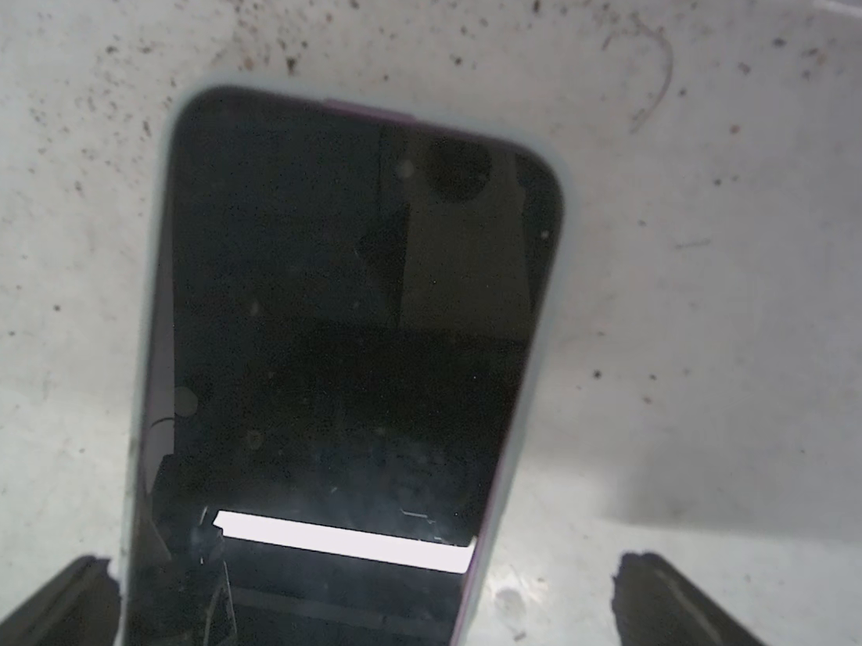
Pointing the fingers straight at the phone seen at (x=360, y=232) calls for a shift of 0.002 metres to the left and 0.048 metres up.
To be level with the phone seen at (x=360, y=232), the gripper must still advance 0.027 metres.
